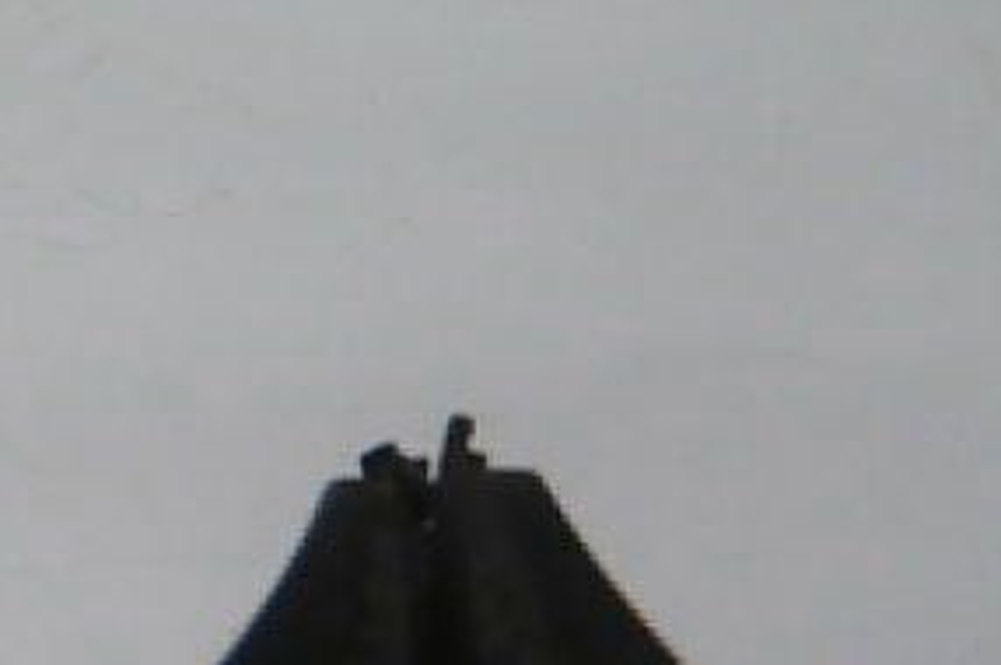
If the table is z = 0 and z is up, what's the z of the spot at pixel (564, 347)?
0.0 cm

